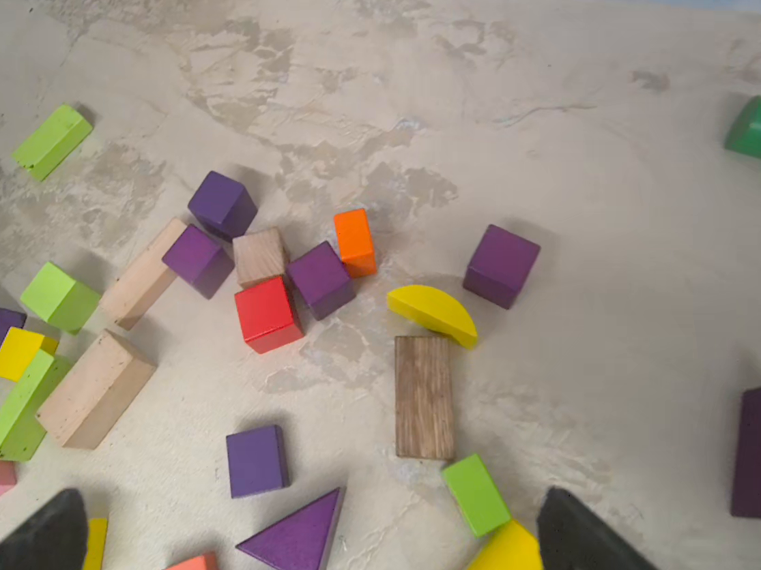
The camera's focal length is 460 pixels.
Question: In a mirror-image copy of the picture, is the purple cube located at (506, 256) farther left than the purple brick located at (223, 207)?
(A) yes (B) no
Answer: (A) yes

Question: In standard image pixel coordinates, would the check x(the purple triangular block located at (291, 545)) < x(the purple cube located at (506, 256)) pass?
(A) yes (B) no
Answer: (A) yes

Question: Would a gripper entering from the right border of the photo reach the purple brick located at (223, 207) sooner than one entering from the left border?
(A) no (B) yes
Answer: (A) no

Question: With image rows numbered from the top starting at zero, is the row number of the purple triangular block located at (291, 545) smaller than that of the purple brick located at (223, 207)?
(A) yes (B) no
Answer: (B) no

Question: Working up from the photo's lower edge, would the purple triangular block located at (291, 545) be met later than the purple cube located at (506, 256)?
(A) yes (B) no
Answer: (B) no

